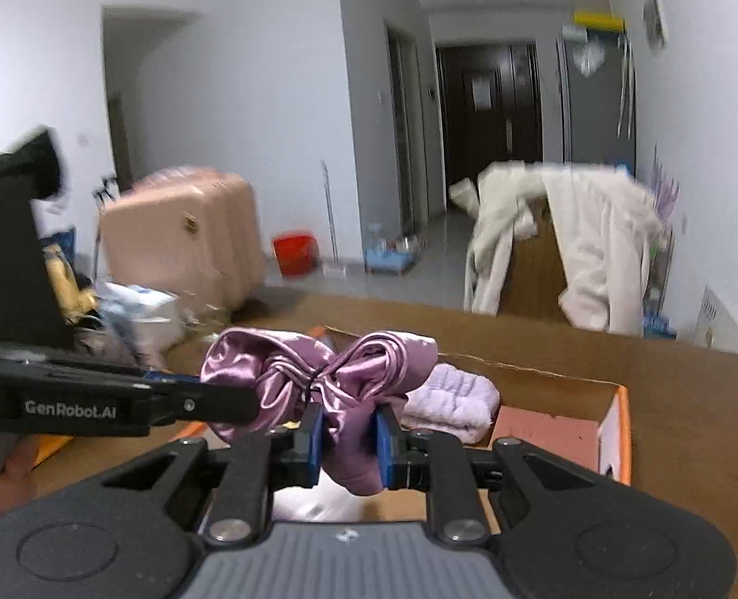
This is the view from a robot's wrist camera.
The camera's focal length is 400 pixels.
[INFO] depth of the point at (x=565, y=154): 97 inches
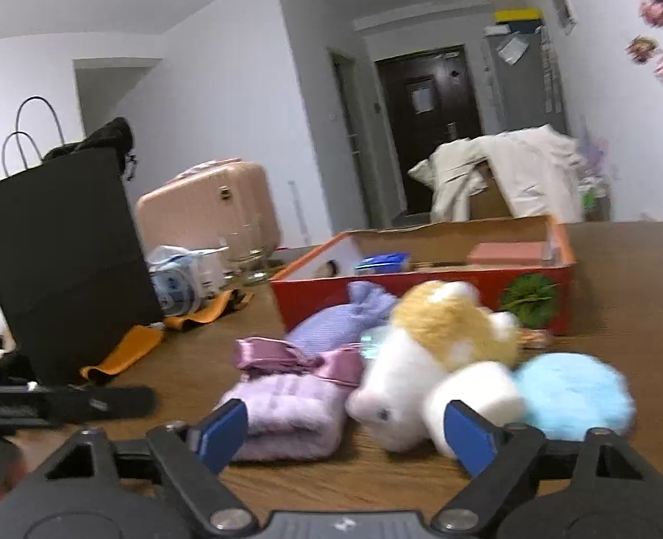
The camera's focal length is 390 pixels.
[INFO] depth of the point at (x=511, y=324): 10 inches
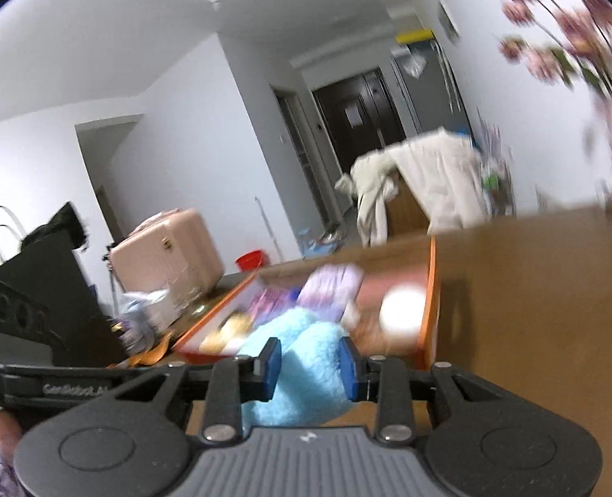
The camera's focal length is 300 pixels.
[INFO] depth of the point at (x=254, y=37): 115 inches
